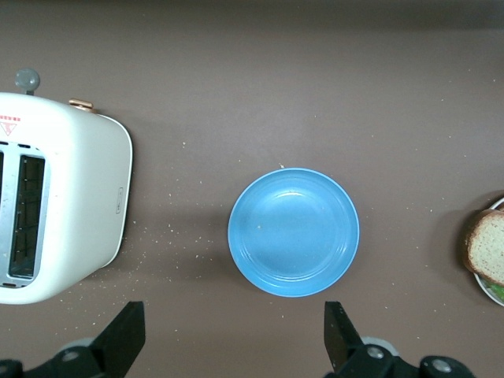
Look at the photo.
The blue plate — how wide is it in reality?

Approx. 7.8 inches.

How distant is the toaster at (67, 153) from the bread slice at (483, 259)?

Approx. 23.1 inches.

